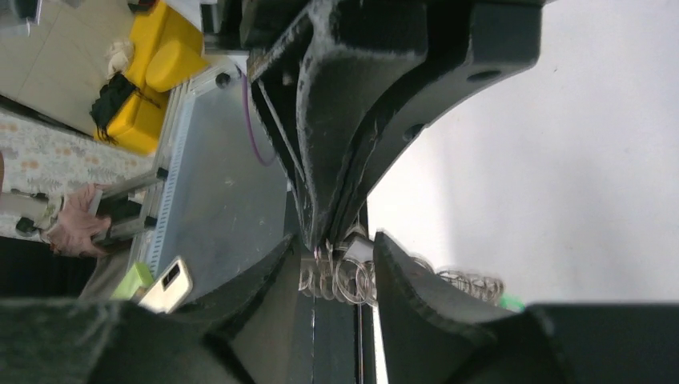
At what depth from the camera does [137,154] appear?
92.91 inches

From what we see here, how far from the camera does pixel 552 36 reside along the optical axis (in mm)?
452

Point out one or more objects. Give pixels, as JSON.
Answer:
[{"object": "top rings", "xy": [342, 278]}]

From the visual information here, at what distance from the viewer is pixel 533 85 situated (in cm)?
44.1

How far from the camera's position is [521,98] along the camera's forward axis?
0.44 m

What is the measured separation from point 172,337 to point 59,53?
3001 millimetres

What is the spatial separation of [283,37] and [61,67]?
290.5cm

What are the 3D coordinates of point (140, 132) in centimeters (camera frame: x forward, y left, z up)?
(214.7, 124.7, 39.2)

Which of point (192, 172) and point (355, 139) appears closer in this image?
point (355, 139)

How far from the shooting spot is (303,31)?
3.13 inches

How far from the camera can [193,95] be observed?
91.4 centimetres

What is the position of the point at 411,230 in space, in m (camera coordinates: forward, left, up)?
(0.452, -0.093, -0.047)

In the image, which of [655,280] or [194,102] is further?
[194,102]

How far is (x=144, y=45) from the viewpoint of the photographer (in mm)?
2431

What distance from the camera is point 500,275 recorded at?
37.8 cm

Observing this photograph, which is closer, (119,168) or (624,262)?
(624,262)

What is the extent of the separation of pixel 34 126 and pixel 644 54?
2.71 metres

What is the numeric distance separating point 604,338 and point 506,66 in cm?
6.4
